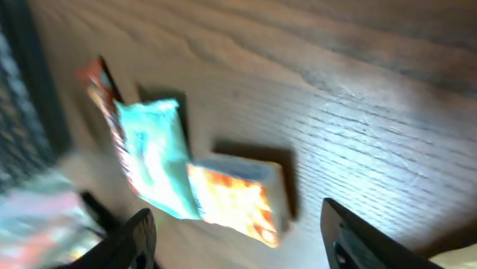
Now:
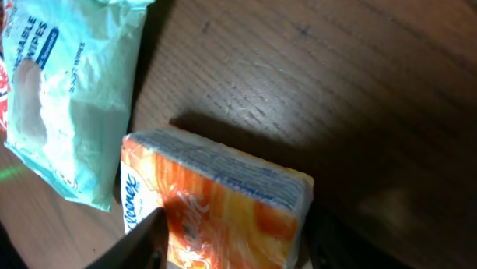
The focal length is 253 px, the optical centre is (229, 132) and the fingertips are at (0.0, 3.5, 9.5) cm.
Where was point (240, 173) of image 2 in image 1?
[240, 170]
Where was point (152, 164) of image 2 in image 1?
[202, 175]
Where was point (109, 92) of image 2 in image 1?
[174, 151]
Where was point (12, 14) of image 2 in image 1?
[129, 133]
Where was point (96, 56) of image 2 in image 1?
[164, 138]
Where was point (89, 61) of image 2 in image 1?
[161, 141]
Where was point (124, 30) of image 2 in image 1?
[170, 122]
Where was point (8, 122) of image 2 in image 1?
[136, 183]
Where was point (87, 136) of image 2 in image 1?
[174, 177]
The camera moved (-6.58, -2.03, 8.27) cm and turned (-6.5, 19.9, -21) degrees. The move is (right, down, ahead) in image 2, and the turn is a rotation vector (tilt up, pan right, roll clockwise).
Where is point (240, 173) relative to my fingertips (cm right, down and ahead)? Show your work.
Same point in image 1: (240, 170)
Lens distortion: small
With the camera's turn undone = (240, 170) rotated by (6.5, -19.9, 21) degrees = (142, 128)
Shift in x = 142 - 240 = -98 px
Pixels from centre = 142 - 229 = -87 px
Depth = (focal length · move right - pixels from centre · move ahead) / shift = (253 · (-6.58) - (-87) · 8.27) / (-98) = (-1664.74 - (-719.49)) / (-98) = -945.25 / (-98) = 9.6 cm
Right of the camera = (x - centre x) · depth / focal length = (240 - 229) · 9.6 / 253 = 0.4 cm
Down from the camera = (y - centre y) · depth / focal length = (173 - 132) · 9.6 / 253 = 1.6 cm
From the fingertips = (right, down, depth) - fingertips = (0.4, 1.6, 9.6) - (0.0, 3.5, 9.5) = (0.4, -1.9, 0.1) cm
Between the fingers? maybe
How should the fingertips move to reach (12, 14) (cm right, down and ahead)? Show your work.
Same point in image 1: (129, 133)
Lens distortion: small
With the camera's turn undone = (129, 133) rotated by (6.5, -19.9, 21) degrees = (19, 37)
Shift in y = 37 - 14 = 23 px
Pixels from centre = 37 - 132 = -95 px
Depth = (focal length · move down - pixels from centre · move ahead) / shift = (253 · (-2.03) - (-95) · 8.27) / 23 = (-513.59 - (-785.65)) / 23 = 272.06 / 23 = 11.8 cm
Right of the camera = (x - centre x) · depth / focal length = (12 - 229) · 11.8 / 253 = -10.1 cm
Down from the camera = (y - centre y) · depth / focal length = (14 - 132) · 11.8 / 253 = -5.5 cm
From the fingertips = (right, down, depth) - fingertips = (-10.1, -5.5, 11.8) - (0.0, 3.5, 9.5) = (-10.1, -9.0, 2.3) cm
Between the fingers? no
